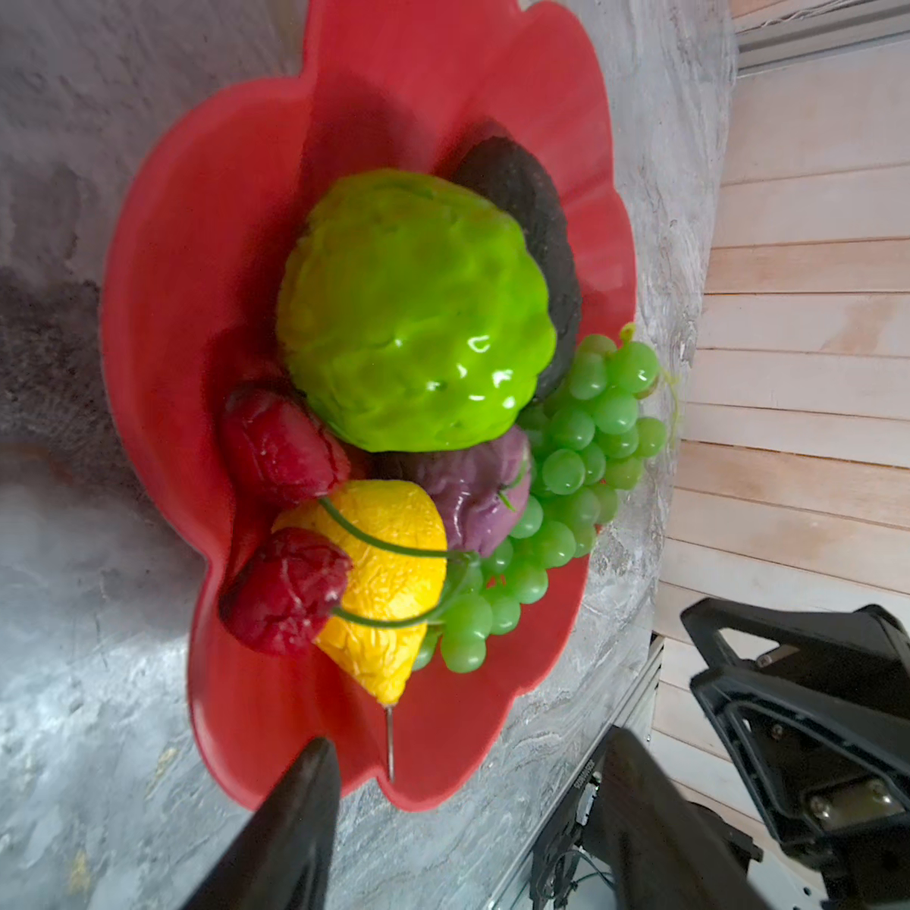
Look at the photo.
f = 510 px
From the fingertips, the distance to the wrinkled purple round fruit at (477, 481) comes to 9 centimetres.
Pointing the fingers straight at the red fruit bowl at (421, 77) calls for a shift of 1 centimetre to the left and 12 centimetres up.
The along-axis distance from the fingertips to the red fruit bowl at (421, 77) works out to 12 centimetres.
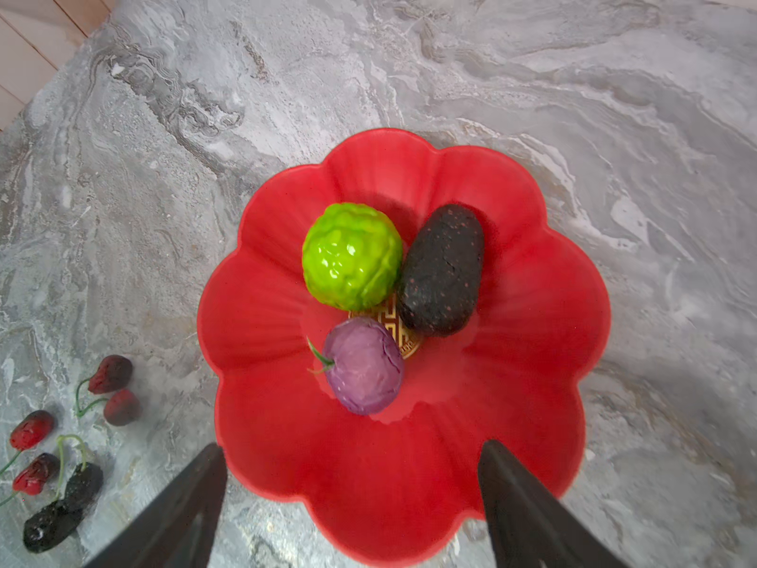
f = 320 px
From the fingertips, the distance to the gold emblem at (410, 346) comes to 15 centimetres.
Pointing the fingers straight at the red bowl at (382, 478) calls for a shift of 2 centimetres to the right and 11 centimetres down.
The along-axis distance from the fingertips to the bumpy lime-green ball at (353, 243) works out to 12 centimetres.
